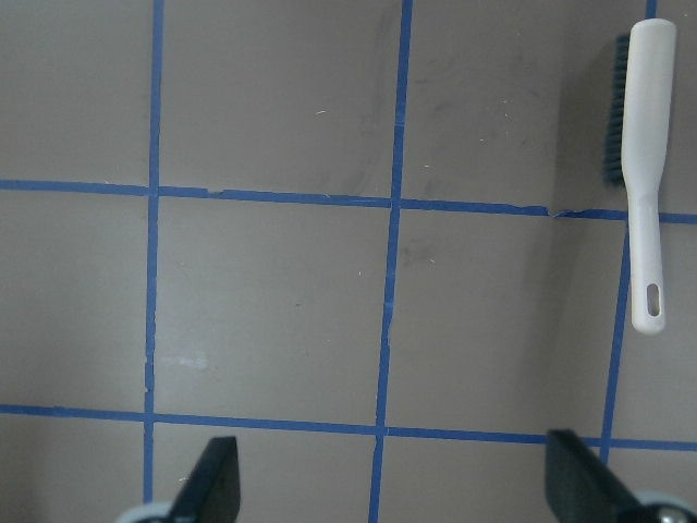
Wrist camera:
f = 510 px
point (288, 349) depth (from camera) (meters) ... 0.526
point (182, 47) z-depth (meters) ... 0.494
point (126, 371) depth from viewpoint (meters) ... 0.532
